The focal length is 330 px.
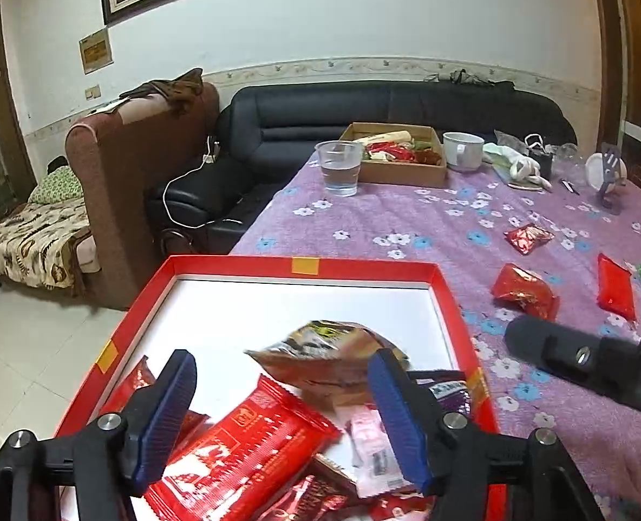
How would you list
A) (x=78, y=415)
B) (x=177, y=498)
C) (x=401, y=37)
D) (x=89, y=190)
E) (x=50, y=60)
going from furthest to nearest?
(x=50, y=60)
(x=401, y=37)
(x=89, y=190)
(x=78, y=415)
(x=177, y=498)

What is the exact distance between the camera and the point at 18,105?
5.959ft

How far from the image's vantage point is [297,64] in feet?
5.274

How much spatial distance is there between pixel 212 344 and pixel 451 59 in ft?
6.051

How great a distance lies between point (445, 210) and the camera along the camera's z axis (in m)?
0.453

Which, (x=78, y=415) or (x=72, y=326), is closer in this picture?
(x=78, y=415)

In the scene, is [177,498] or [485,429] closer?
[177,498]

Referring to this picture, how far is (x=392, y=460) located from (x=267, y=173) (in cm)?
151.7

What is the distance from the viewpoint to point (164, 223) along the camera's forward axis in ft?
4.156

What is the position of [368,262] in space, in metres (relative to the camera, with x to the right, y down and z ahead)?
(0.044, 0.002, 0.305)

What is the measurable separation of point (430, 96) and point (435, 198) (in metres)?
1.196

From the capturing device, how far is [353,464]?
15.3cm

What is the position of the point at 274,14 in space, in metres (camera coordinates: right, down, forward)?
(-0.208, -1.351, 1.455)

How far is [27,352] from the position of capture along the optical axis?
114.2 cm

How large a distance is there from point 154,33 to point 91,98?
0.755 metres

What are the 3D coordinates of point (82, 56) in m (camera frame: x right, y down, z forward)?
(-1.676, -1.534, 1.629)

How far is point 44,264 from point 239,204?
3.558 feet

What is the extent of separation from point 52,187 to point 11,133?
1.008 meters

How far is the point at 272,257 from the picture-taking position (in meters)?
0.308

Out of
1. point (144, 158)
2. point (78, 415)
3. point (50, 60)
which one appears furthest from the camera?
point (50, 60)

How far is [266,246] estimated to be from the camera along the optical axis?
0.380 metres

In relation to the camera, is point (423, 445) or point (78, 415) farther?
point (78, 415)

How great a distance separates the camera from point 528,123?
1335 millimetres
